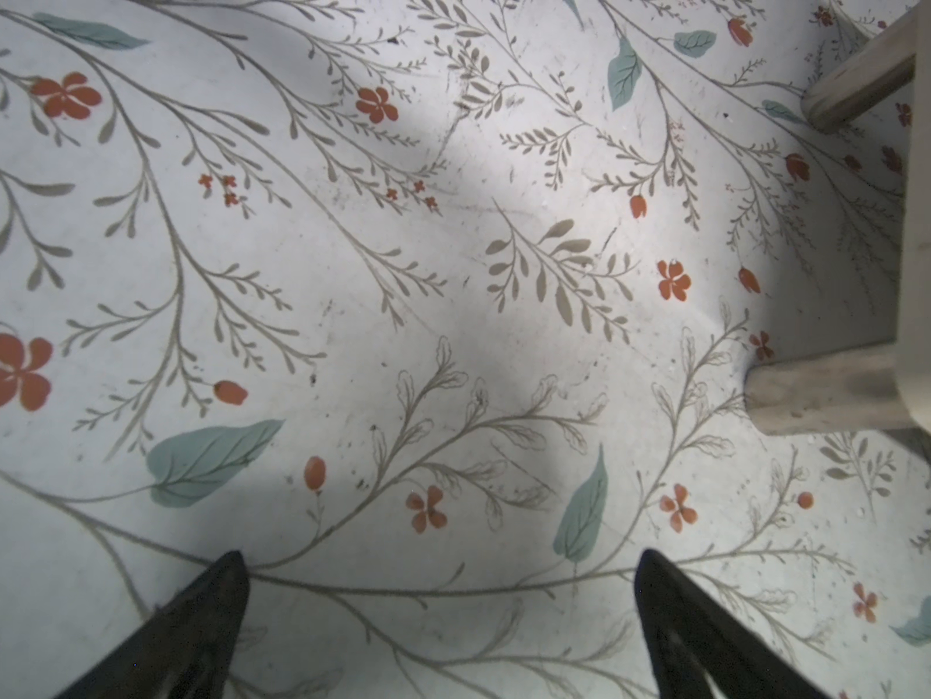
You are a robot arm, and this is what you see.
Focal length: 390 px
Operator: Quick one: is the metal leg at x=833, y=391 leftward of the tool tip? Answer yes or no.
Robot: no
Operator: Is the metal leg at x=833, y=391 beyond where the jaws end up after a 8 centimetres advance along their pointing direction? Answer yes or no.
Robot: no
